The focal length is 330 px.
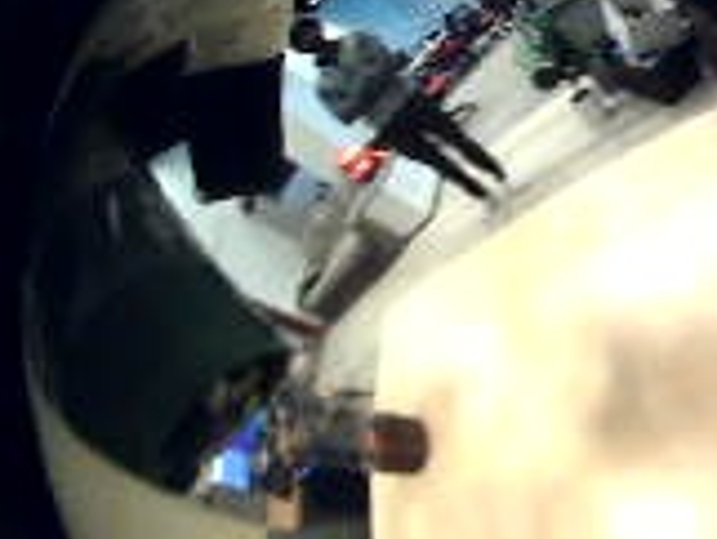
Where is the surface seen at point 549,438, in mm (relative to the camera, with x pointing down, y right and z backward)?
(230, 221, -371)

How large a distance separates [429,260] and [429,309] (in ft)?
6.490

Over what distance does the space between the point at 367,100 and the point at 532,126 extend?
1374 millimetres

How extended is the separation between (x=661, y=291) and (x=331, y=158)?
12.829ft

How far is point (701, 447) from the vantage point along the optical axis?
17.6 cm

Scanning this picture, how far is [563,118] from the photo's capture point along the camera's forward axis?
2.011 m

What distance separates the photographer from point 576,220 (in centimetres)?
48.3

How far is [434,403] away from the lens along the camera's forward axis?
0.665m

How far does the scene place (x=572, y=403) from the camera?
0.356 m

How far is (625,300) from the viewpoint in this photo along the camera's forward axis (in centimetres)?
33.1

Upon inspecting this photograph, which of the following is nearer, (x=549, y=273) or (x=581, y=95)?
(x=549, y=273)

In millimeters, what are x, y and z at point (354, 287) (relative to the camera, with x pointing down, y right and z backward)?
(189, -45, -4104)

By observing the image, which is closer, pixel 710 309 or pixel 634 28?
pixel 710 309

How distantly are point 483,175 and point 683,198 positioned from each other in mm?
2414

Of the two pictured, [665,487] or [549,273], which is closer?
[665,487]

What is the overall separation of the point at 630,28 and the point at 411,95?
1156 mm

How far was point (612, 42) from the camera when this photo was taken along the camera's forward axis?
1347 mm

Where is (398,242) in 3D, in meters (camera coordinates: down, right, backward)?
(-0.247, 0.372, -3.424)

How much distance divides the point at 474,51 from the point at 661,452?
6143 mm

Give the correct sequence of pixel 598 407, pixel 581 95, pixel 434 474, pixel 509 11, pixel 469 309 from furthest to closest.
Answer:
pixel 509 11 → pixel 581 95 → pixel 469 309 → pixel 434 474 → pixel 598 407

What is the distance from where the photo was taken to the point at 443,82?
3605 millimetres

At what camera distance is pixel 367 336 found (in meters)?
3.356

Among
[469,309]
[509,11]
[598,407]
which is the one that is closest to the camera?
[598,407]
